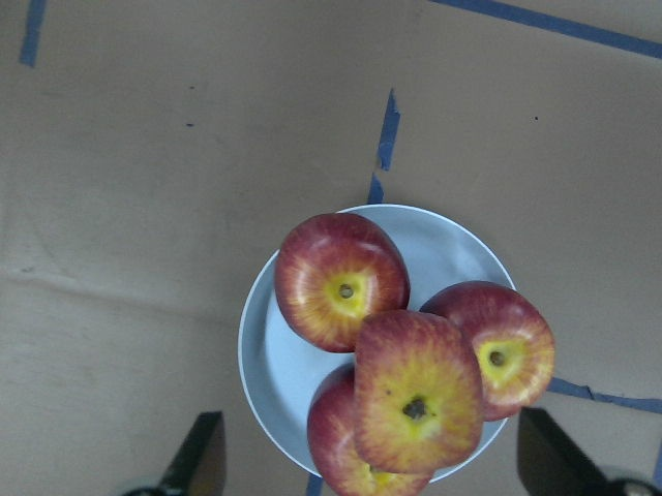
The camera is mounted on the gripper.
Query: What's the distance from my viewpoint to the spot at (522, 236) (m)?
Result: Estimated at 0.322m.
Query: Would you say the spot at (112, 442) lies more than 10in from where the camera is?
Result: yes
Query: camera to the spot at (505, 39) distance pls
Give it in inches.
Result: Roughly 12.4in from the viewpoint.
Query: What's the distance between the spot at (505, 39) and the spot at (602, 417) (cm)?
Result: It's about 26.5cm.
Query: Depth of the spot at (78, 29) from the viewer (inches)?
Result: Roughly 12.0in from the viewpoint.
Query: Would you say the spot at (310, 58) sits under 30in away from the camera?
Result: yes
